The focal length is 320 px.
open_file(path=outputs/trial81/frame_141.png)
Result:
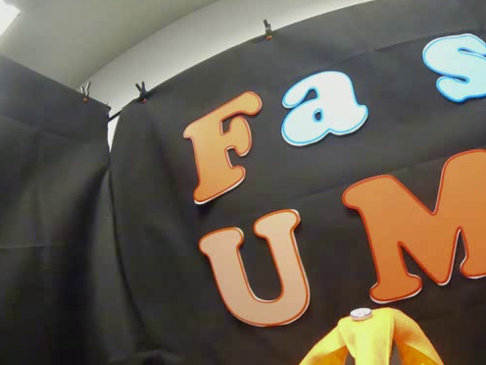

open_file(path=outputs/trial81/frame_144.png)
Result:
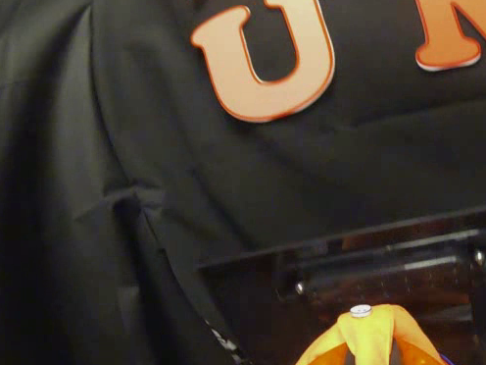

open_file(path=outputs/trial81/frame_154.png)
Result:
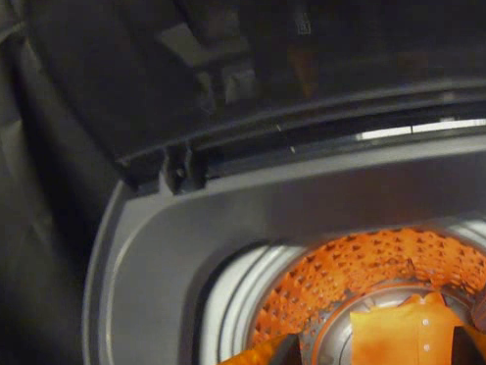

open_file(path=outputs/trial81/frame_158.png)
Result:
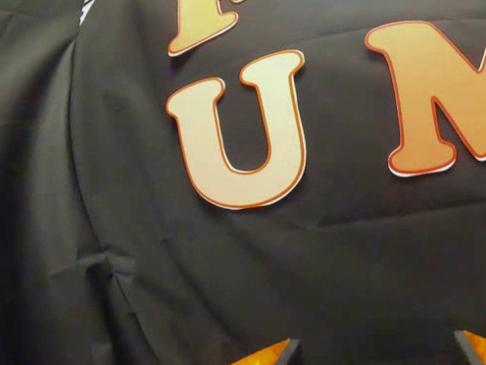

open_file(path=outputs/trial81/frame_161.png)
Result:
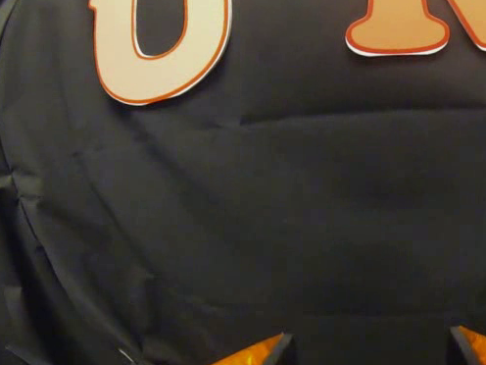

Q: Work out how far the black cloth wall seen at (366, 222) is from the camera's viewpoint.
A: 43.0 centimetres.
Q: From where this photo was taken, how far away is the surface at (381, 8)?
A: I'd estimate 32.2 centimetres.
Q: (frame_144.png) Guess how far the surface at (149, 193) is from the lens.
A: The depth is 87.8 centimetres.
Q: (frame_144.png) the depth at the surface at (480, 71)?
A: Somewhere near 46.1 centimetres.
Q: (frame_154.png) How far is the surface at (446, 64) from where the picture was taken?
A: 11.4 centimetres from the camera.
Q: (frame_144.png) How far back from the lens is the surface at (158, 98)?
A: It's 85.5 centimetres away.
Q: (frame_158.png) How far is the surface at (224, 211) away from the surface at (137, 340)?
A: ~48.1 centimetres
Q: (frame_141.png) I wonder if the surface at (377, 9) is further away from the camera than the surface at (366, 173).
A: yes
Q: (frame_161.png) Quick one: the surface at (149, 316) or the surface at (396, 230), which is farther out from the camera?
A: The surface at (149, 316) is the farther one.
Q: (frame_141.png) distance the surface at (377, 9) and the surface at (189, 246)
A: Somewhere around 119.2 centimetres.
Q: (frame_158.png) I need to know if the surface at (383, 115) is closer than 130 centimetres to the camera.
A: yes
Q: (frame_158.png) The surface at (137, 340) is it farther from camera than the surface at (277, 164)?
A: yes
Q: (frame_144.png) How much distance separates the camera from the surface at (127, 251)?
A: Its depth is about 84.9 centimetres.
